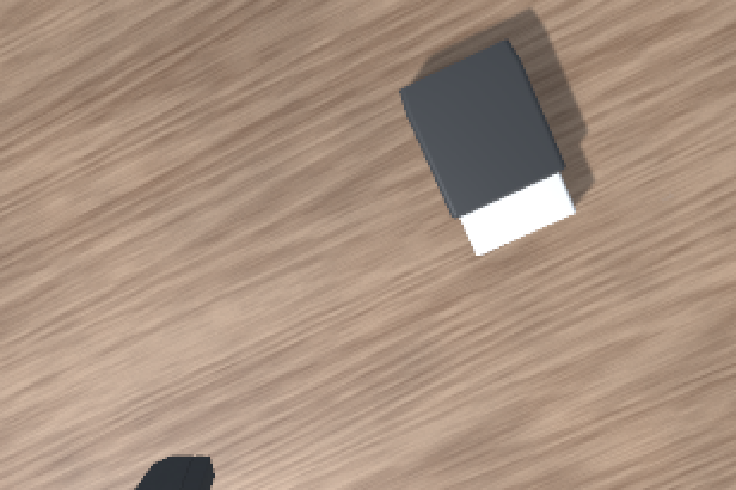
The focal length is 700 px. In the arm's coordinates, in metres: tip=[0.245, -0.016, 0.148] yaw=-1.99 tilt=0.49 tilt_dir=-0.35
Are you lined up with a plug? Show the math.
Plug: at (488, 147)
Going straight down, the gripper lands at: (482, 336)
Offset right in the image ≈ 0.000 m
Offset up in the image ≈ 0.049 m
Image right, in the arm's axes = (cos(yaw), sin(yaw)) = (cos(-1.99), sin(-1.99)) = (-0.407, -0.913)
Image up, in the arm's axes = (-sin(yaw), cos(yaw)) = (0.913, -0.407)
Move = offset right · image right + offset up · image up = 0.000 · (-0.407, -0.913) + 0.049 · (0.913, -0.407) = (0.045, -0.020) m
Target = tip + move = (0.245, -0.016) + (0.045, -0.020) = (0.290, -0.036) m
Length of the move = √(0.045² + (-0.020)²) = 0.049 m
Lined up (within 0.02 m)? 0.049 ≥ 0.02, so no
